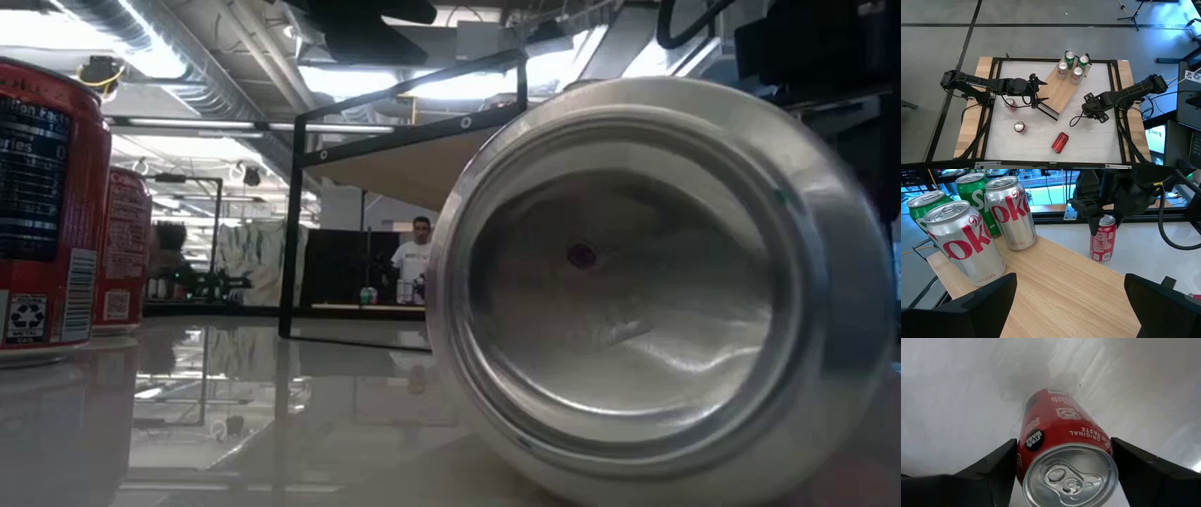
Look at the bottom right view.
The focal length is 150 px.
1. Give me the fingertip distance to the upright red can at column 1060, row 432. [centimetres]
3.2 centimetres.
